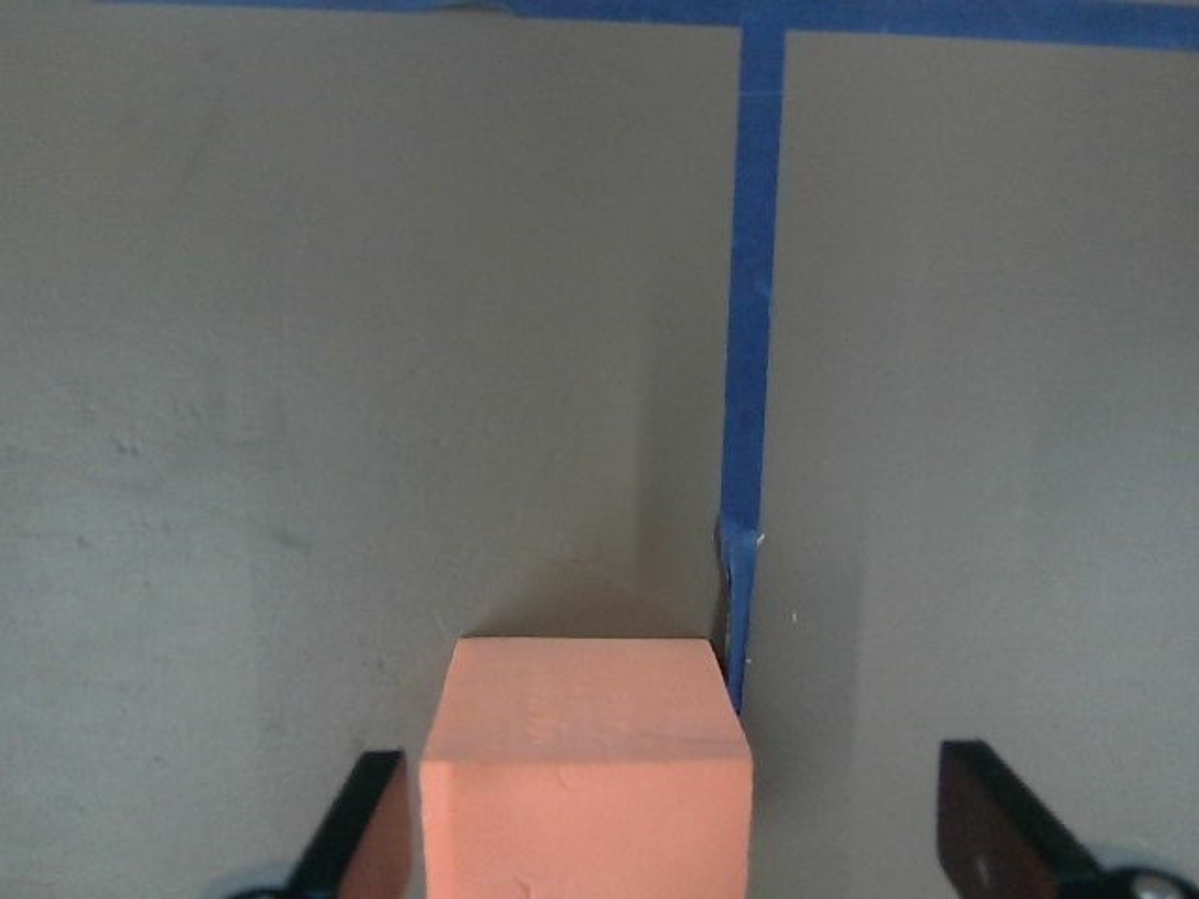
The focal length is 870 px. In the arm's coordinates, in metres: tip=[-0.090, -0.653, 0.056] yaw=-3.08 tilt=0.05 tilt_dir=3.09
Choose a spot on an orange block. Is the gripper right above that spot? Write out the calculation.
Orange block: pixel (585, 774)
Where the gripper would land: (668, 765)
Error right in the picture ≈ -0.015 m
Error up in the picture ≈ 0.003 m
Picture right, in the arm's axes = (cos(yaw), sin(yaw)) = (cos(-3.08), sin(-3.08)) = (-0.998, -0.062)
Picture up, in the arm's axes = (-sin(yaw), cos(yaw)) = (0.062, -0.998)
Move = error right · picture right + error up · picture up = -0.015 · (-0.998, -0.062) + 0.003 · (0.062, -0.998) = (0.015, -0.002) m
New position = tip + move = (-0.090, -0.653) + (0.015, -0.002) = (-0.075, -0.655) m
Distance to move = √(0.015² + (-0.002)²) = 0.015 m
Lined up (within 0.02 m)? 0.015 < 0.02, so yes
